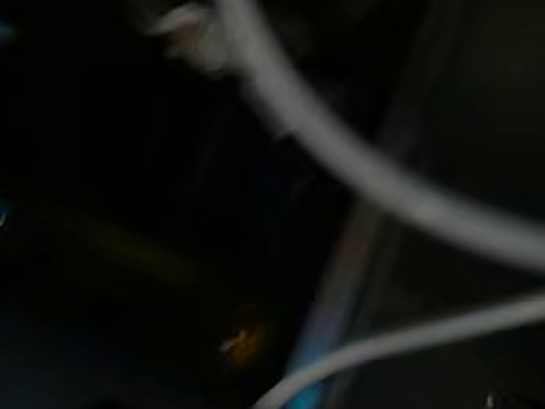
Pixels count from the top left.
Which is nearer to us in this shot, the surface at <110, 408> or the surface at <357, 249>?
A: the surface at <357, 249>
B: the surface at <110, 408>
B

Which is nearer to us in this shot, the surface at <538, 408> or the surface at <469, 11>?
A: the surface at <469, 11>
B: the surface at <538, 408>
B

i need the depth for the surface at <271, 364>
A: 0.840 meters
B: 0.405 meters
B

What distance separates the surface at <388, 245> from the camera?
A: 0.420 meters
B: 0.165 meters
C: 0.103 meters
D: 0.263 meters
A

